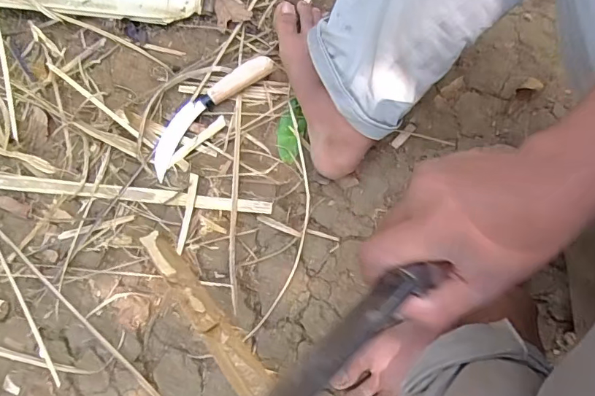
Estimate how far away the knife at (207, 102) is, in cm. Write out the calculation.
Edges: (153, 171), (269, 56)
Physical size across the view: about 20.8 cm
Apparent size = sqrt((269 - 153)^2 + (171 - 56)^2) = 163 px
Focal length: about 460 px
Distance from the camera = focal length * physical size / apparent size = 460 * 20.8 / 163 = 58.7 cm
